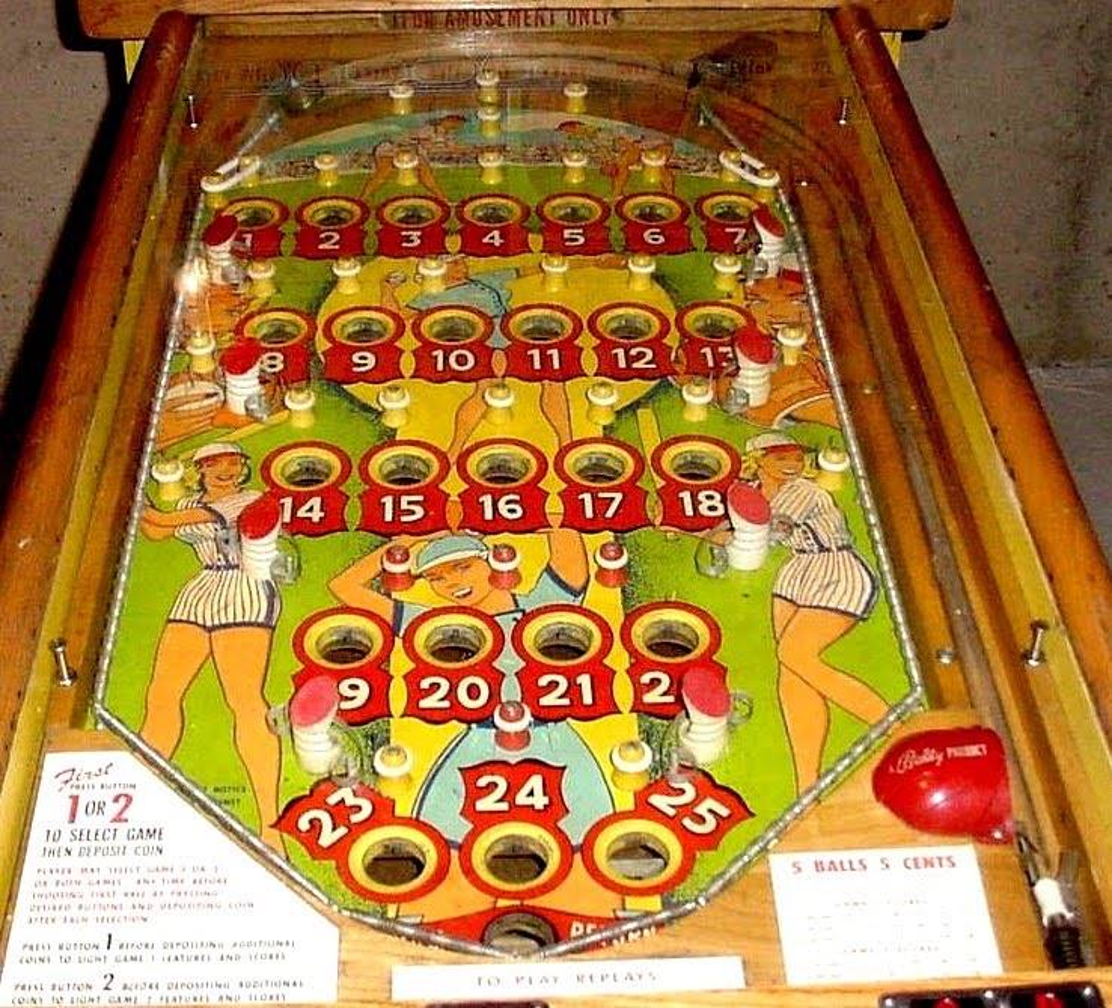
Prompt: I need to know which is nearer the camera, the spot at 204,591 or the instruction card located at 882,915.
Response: The instruction card located at 882,915 is in front.

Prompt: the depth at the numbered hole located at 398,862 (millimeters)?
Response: I'd estimate 1236mm.

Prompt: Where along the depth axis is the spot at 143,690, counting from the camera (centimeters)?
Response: That's 129.2cm.

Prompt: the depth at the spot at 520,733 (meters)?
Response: 1.253m, roughly.

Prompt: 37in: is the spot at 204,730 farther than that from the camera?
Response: Yes

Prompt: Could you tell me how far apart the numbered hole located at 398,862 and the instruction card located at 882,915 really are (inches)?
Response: roughly 10.3in

